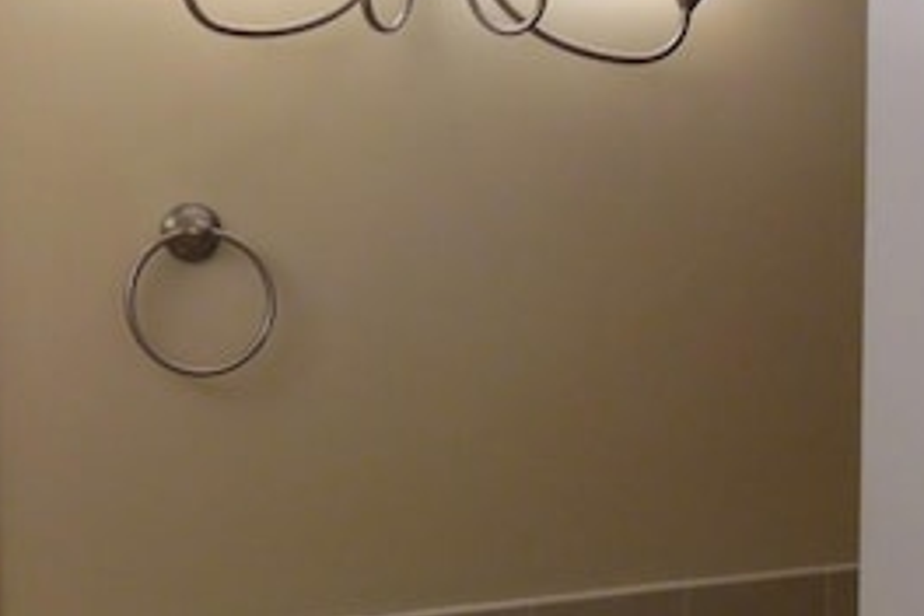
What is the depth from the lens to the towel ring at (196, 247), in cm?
150.1
